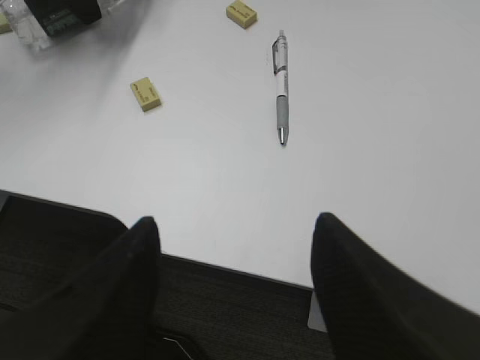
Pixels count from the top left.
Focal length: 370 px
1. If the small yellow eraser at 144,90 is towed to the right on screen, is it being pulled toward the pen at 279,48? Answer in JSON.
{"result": "yes"}
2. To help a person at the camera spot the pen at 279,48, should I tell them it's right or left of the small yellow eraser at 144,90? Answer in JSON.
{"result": "right"}
